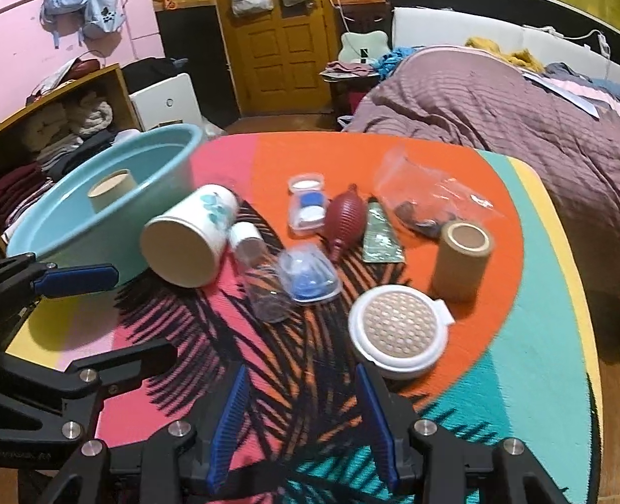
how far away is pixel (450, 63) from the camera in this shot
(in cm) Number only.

64.8

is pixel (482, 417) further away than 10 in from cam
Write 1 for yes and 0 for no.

0

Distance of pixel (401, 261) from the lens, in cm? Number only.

25.4

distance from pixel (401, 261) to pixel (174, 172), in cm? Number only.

21.7

